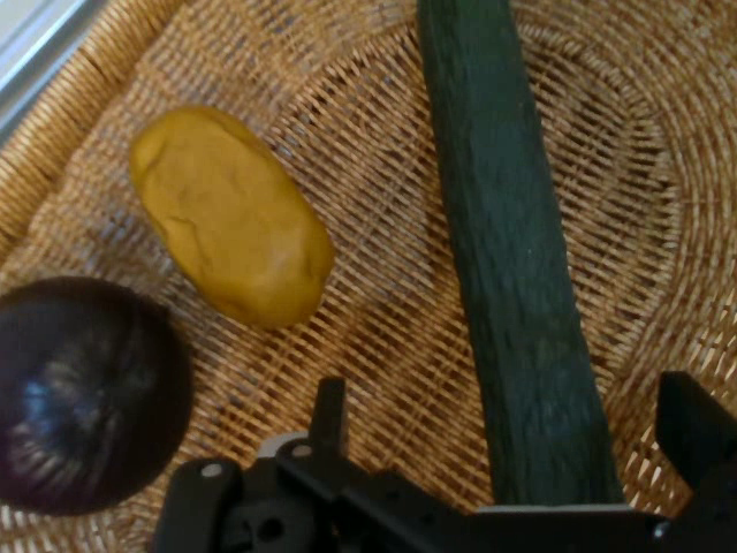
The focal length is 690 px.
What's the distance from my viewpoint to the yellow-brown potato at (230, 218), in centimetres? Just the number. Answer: 23.8
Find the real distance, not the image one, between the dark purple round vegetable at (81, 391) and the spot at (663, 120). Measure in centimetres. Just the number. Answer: 23.7
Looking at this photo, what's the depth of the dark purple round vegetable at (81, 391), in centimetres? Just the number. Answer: 22.0
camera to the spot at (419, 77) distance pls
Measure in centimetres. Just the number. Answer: 30.1
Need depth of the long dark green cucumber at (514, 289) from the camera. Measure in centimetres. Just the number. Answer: 21.8
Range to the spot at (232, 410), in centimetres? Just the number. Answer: 27.9
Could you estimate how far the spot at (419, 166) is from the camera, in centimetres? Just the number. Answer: 29.1
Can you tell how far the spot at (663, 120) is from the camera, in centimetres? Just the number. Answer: 27.9
